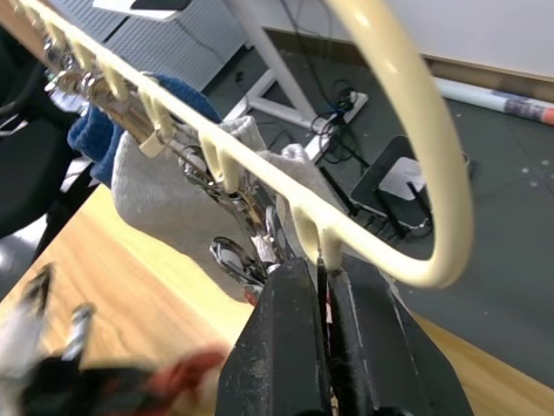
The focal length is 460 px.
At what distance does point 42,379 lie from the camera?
30.6cm

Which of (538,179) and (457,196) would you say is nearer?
(457,196)

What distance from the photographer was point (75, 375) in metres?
0.312

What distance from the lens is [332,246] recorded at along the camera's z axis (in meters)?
0.079

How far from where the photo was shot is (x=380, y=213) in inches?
43.80

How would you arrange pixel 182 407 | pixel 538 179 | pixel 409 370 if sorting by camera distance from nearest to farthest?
pixel 409 370, pixel 182 407, pixel 538 179

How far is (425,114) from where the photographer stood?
0.199ft

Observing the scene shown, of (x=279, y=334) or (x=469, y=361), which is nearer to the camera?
(x=279, y=334)

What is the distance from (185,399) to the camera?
380 millimetres

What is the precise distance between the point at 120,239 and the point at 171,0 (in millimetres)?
641

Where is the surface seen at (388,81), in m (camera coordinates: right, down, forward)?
(0.015, -0.017, 0.062)

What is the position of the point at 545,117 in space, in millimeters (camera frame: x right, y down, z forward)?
(636, -214, 1078)

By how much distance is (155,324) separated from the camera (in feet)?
1.463

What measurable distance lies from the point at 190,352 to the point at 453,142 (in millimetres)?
383

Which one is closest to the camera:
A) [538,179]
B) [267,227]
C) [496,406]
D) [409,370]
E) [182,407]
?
[409,370]

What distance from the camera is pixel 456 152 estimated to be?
0.062 meters

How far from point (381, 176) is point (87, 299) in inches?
33.08

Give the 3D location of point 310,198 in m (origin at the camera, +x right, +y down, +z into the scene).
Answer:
(0.006, -0.002, 0.080)

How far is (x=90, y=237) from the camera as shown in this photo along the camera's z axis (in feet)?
1.943

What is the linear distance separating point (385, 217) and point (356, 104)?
1.387 feet

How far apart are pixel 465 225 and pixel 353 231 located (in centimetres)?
1.7

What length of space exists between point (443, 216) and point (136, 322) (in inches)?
17.55

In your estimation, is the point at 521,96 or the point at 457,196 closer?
the point at 457,196
